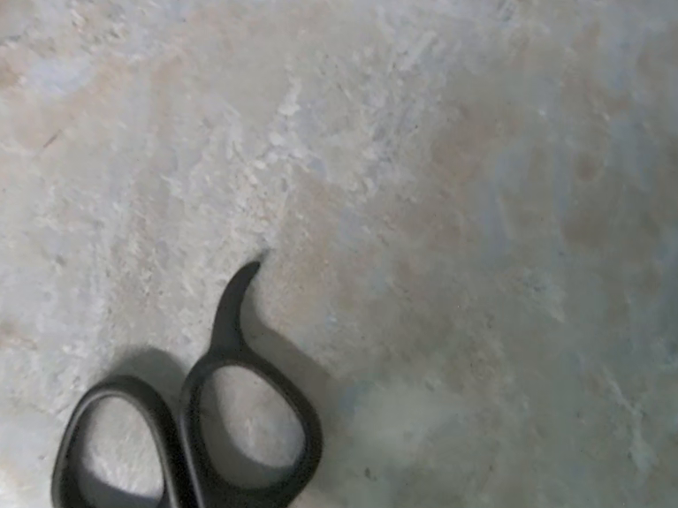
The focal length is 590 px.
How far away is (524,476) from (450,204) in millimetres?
54

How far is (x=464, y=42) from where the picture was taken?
12.3 centimetres

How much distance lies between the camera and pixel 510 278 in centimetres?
12.5

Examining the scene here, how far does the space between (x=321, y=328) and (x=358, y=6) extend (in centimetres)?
6.1

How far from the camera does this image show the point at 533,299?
12.5cm

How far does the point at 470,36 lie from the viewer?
0.123 metres

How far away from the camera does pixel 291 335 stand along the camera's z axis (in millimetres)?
123

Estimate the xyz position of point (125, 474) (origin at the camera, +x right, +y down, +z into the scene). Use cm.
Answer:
(-4.5, 4.3, 12.1)

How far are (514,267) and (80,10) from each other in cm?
10.1

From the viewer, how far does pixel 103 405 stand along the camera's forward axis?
0.121 metres

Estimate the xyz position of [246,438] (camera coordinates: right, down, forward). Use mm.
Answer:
(-20, 36, 122)

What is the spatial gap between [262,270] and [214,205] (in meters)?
0.016

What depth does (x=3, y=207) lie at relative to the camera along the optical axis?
0.118 meters

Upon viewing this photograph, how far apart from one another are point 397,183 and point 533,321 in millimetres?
38

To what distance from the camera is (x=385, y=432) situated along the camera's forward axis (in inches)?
4.88

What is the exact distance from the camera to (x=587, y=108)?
125mm

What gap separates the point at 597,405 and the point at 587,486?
0.015m

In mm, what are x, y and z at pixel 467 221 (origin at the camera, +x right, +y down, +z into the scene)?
(25, -6, 124)
